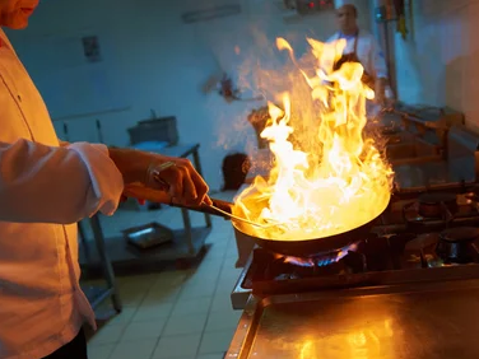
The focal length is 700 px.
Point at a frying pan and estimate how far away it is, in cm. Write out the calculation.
Location: (268, 243)
Endpoints: (130, 195), (362, 238)
Size in pixels = sqrt((362 - 130)**2 + (238 - 195)**2) = 236 px
Actual size ~ 43.5 cm
Depth = focal length * actual size / size in pixels = 700 * 43.5 / 236 = 129.0 cm
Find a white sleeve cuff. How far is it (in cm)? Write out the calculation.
Location: (100, 177)
Endpoints: (88, 143), (111, 214)
Size in pixels = sqrt((111 - 88)**2 + (214 - 143)**2) = 75 px
Actual size ~ 11.3 cm
Depth = focal length * actual size / size in pixels = 700 * 11.3 / 75 = 105.5 cm
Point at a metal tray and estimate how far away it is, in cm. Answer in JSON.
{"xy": [401, 355], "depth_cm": 105.3}
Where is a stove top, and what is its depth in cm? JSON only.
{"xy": [418, 241], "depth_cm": 141.8}
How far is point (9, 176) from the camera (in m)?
0.999
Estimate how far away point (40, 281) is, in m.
1.271
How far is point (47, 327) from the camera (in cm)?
129.8
